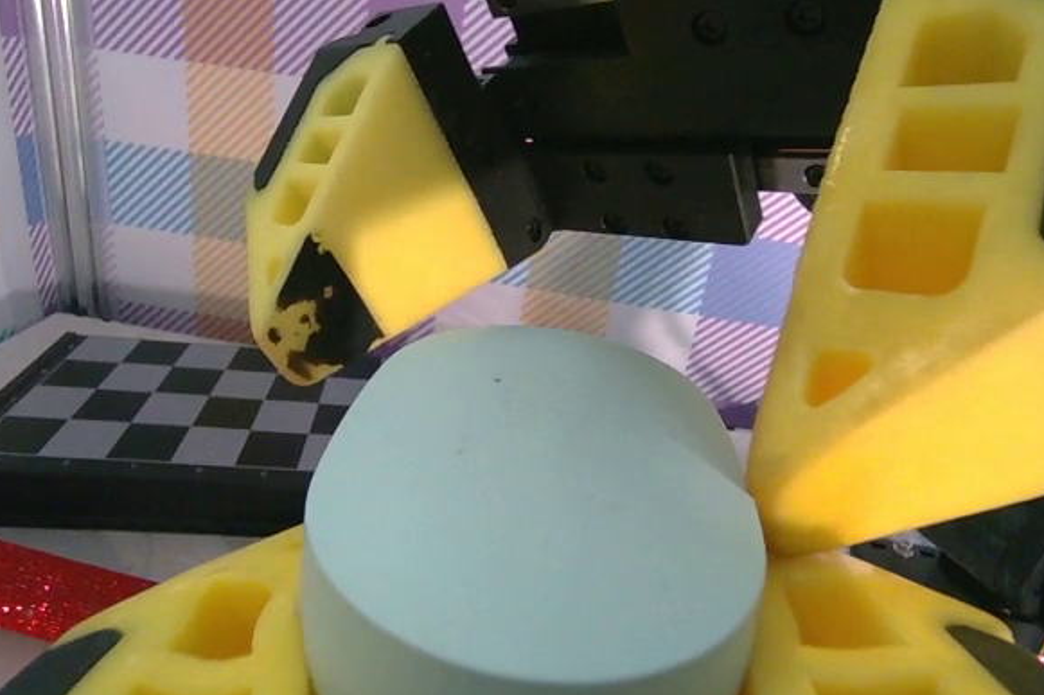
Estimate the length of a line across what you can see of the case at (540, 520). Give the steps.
Physical span ≈ 4.1 cm
Edges: (306, 520), (757, 520)
Apparent span = 757 - 306 = 451 px
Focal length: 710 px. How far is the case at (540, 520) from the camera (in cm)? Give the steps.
Depth = focal length * physical span / apparent span = 710 * 4.1 / 451 = 6.5 cm
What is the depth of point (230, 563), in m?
0.071
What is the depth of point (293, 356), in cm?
12.0
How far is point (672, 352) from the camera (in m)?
0.729
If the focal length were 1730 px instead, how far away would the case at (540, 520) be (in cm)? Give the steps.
Depth = focal length * physical span / apparent span = 1730 * 4.1 / 451 = 15.7 cm
